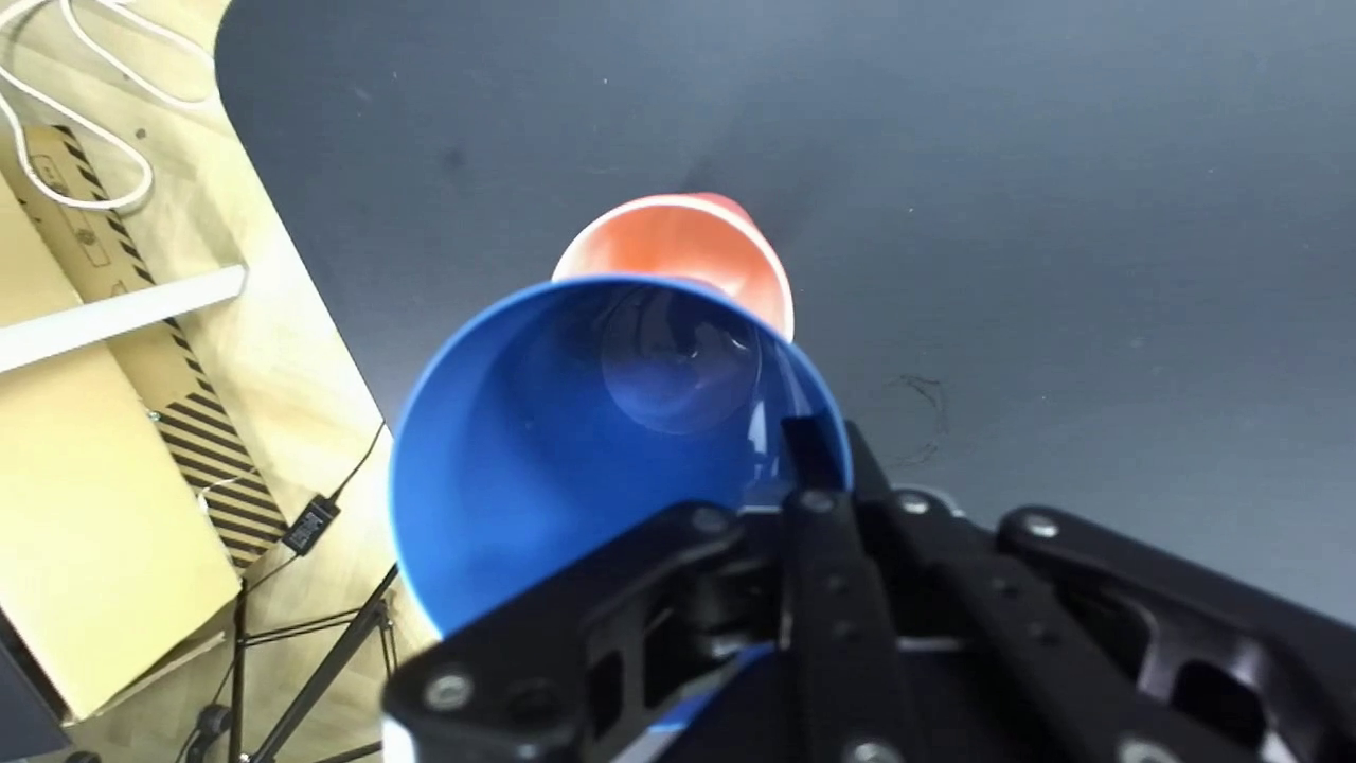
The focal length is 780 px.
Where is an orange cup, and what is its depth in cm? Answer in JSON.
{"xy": [675, 234], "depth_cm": 28.8}
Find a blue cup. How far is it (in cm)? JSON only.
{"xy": [543, 422], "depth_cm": 22.2}
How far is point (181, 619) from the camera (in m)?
1.140
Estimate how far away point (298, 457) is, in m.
1.409
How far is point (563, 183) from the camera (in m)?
0.429
